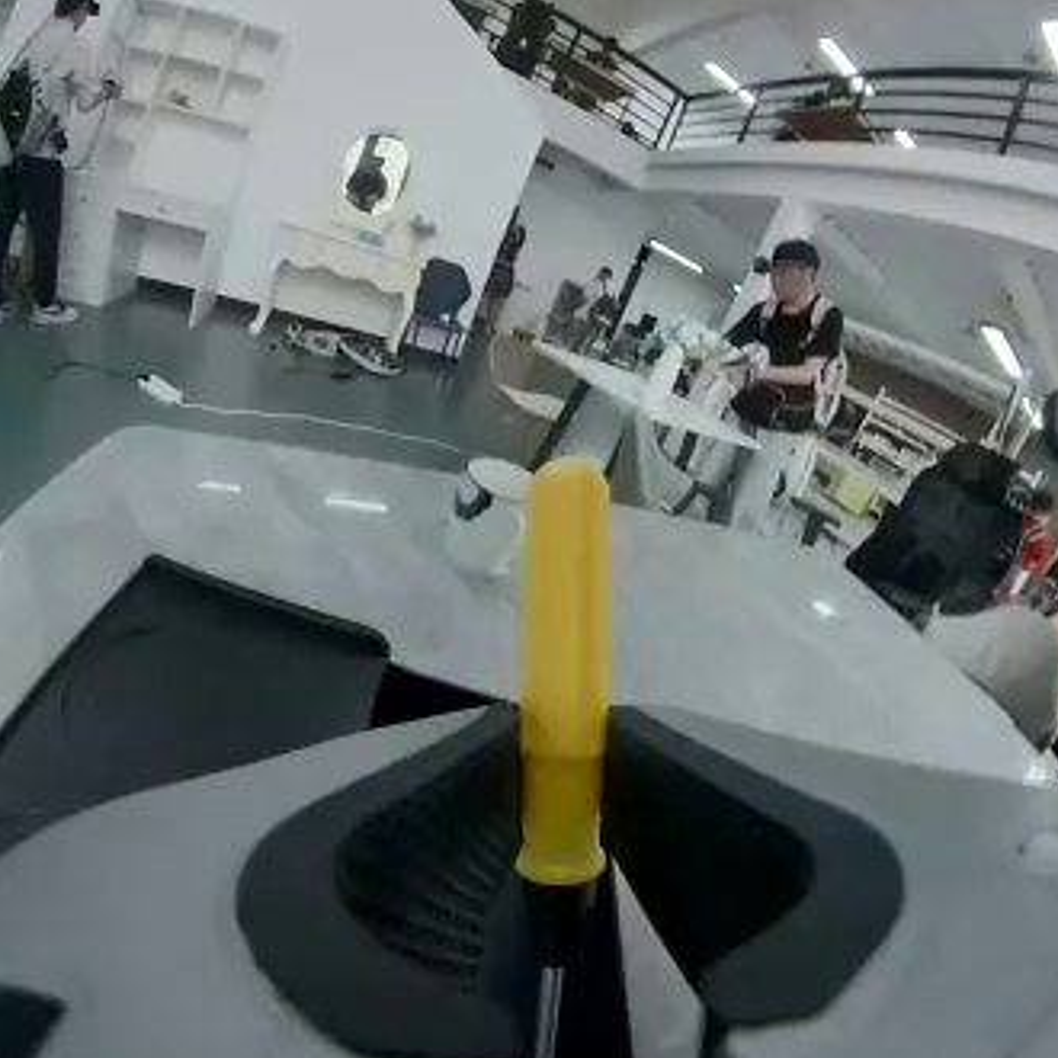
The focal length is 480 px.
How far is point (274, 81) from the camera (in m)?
2.274
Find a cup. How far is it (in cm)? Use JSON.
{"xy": [485, 520], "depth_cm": 40.5}
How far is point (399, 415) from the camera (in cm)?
263.3
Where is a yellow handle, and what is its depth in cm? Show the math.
Location: (565, 703)
Opposite edges: (525, 670), (608, 672)
Span in pixels = sqrt((608 - 525)**2 + (672 - 670)**2) = 83 px
Physical span ~ 1.8 cm
Depth = focal length * physical span / span in pixels = 480 * 1.8 / 83 = 10.4 cm
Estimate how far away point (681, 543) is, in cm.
68.3
